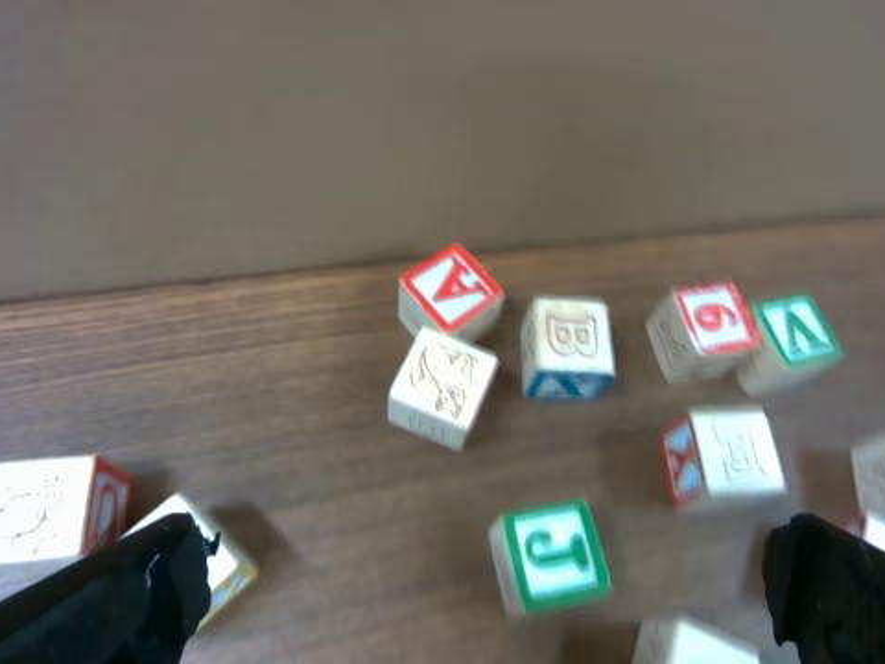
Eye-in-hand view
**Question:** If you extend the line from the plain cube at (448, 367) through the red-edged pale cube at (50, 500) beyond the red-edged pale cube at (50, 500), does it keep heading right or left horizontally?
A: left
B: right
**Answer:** A

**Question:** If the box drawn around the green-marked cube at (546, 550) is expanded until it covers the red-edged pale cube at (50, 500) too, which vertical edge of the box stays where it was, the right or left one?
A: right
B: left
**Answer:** A

